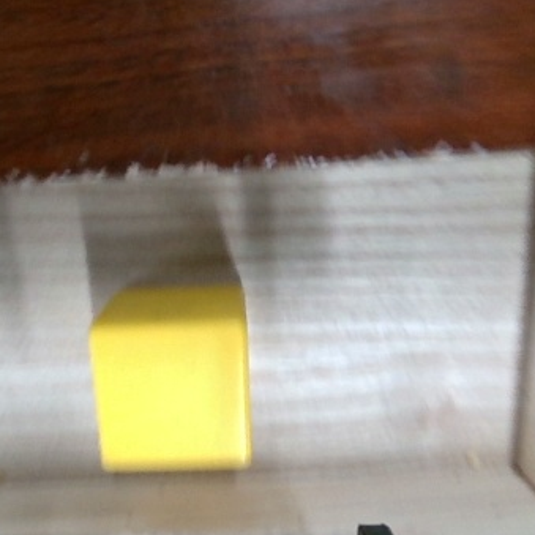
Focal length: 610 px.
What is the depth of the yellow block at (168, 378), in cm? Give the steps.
Actual size ≈ 4.9 cm
Edges: (94, 380), (249, 376)
Apparent size = sqrt((249 - 94)^2 + (380 - 376)^2) = 155 px
Distance from the camera = focal length * actual size / apparent size = 610 * 4.9 / 155 = 19.3 cm
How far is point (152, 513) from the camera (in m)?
0.241
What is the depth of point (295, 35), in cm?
13.3
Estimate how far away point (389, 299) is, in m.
0.238
